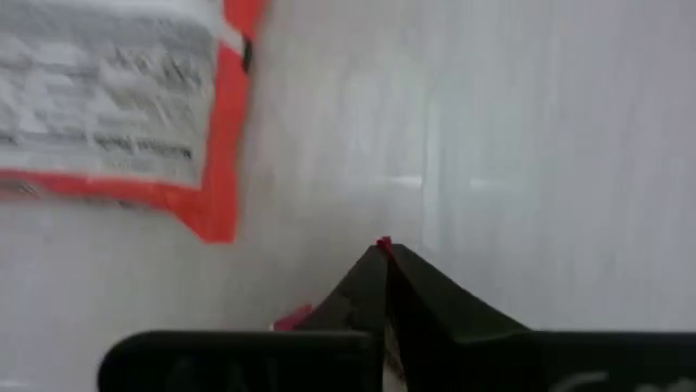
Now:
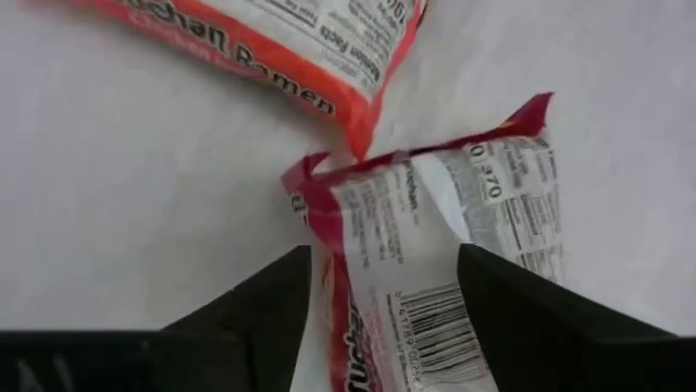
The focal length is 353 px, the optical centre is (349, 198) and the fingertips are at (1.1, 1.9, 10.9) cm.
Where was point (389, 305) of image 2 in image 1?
out of view
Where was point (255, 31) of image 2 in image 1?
[32, 172]
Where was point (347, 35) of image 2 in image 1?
[126, 131]
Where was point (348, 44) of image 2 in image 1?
[131, 140]
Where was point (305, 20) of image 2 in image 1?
[73, 141]
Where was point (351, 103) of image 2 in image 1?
[164, 196]
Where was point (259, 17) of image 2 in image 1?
[30, 159]
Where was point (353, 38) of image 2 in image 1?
[136, 131]
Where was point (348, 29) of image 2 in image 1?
[126, 126]
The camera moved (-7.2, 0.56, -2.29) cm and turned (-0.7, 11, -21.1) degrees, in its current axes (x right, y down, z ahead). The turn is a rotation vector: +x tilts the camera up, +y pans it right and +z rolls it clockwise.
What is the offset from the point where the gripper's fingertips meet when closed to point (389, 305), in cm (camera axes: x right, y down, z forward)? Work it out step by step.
In image 1: out of view, so can't triangulate
Depth by eye: about 9.8 cm
Right of the camera = (x - centre x) * depth / focal length = (389 - 349) * 9.8 / 353 = 1.1 cm
Down from the camera = (y - centre y) * depth / focal length = (305 - 198) * 9.8 / 353 = 3.0 cm
Offset = (right, down, depth) - fingertips = (1.1, 3.0, 9.8) - (1.1, 1.9, 10.9) = (0.0, 1.1, -1.1) cm
Is that point where the fingertips would close? yes
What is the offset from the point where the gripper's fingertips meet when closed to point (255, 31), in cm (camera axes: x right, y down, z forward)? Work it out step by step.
In image 1: (32, 172)
Lens distortion: small
With the camera's turn undone = (32, 172) rotated by (0.7, -11, 21.1) degrees = (-76, 9)
Parallax in x = -76 - 255 = -331 px
Pixels from centre = -76 - 349 = -425 px
Depth = (focal length * move right - pixels from centre * move ahead) / parallax = (353 * (-7.2) - (-425) * (-2.29)) / (-331) = (-2541.6 - 973.25) / (-331) = -3514.85 / (-331) = 10.6 cm
Right of the camera = (x - centre x) * depth / focal length = (255 - 349) * 10.6 / 353 = -2.8 cm
Down from the camera = (y - centre y) * depth / focal length = (31 - 198) * 10.6 / 353 = -5.0 cm
Offset = (right, down, depth) - fingertips = (-2.8, -5.0, 10.6) - (1.1, 1.9, 10.9) = (-3.9, -6.9, -0.3) cm
Is that point where the fingertips would close? no
